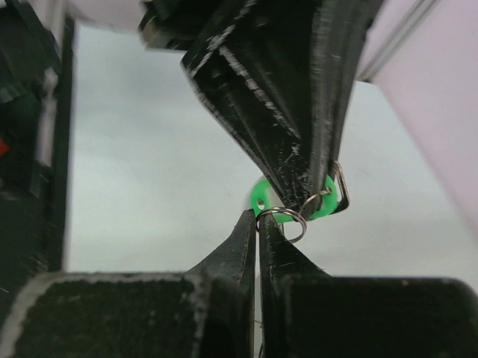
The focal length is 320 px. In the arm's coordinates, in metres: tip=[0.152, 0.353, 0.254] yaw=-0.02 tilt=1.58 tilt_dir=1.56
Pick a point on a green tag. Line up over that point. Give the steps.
Green tag: pixel (261, 188)
Where the gripper would land: (157, 336)
Error right in the image ≈ 0.000 m
Error up in the image ≈ 0.012 m
Image right, in the arm's axes = (cos(yaw), sin(yaw)) = (cos(-0.02), sin(-0.02)) = (1.000, -0.020)
Image up, in the arm's axes = (-sin(yaw), cos(yaw)) = (0.020, 1.000)
Move = error right · image right + error up · image up = 0.000 · (1.000, -0.020) + 0.012 · (0.020, 1.000) = (0.000, 0.012) m
Goal = tip + move = (0.152, 0.353) + (0.000, 0.012) = (0.152, 0.365) m
Length of the move = √(0.000² + 0.012²) = 0.012 m
Lined up before moving (within 0.02 m)? 0.012 < 0.02, so yes
